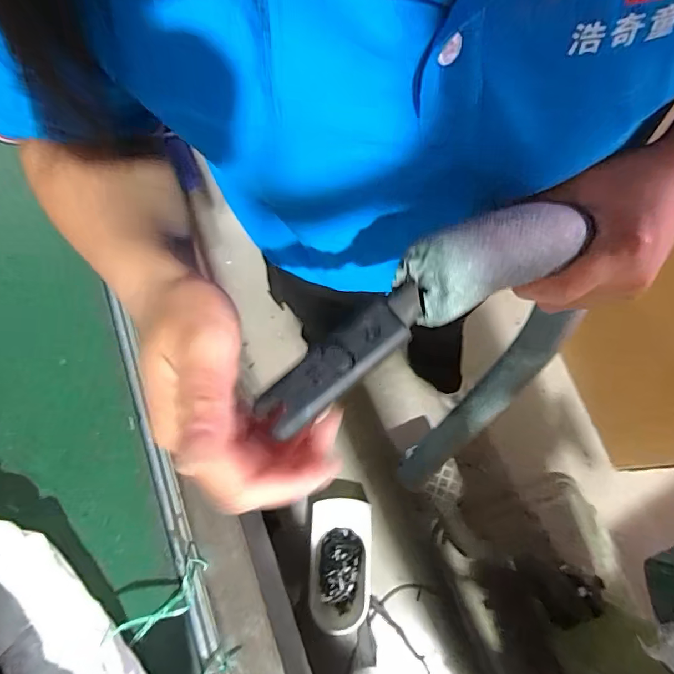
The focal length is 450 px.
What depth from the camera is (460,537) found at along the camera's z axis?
1.083 m

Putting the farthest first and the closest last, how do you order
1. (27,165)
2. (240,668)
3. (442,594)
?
(442,594) > (240,668) > (27,165)

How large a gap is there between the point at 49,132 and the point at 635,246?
34.3cm

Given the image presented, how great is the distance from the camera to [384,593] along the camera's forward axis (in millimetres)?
1134

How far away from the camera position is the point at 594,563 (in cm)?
101.4

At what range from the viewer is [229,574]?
41.3cm

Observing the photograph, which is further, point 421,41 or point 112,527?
point 112,527

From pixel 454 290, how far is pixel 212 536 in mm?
348

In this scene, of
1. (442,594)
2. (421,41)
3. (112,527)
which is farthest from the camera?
(442,594)

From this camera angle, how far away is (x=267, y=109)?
7.96 inches

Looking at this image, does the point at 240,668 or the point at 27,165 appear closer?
the point at 27,165

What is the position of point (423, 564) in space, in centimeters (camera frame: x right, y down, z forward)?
(24.1, 63.1, 119.0)

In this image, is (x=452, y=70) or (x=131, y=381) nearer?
(x=452, y=70)

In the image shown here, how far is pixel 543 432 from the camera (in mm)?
1233

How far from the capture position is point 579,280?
24.6 centimetres

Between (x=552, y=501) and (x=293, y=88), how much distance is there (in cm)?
122.5

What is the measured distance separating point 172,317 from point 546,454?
49.30 inches

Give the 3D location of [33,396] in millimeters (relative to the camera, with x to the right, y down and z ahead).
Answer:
(-321, 65, 486)

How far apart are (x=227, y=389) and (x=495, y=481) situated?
1149 millimetres

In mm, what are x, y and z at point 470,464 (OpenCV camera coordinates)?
(364, 349, 1178)

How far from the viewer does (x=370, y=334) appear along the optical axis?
8.15 inches

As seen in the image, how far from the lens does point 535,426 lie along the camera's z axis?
4.078ft

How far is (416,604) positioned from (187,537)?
3.056 feet
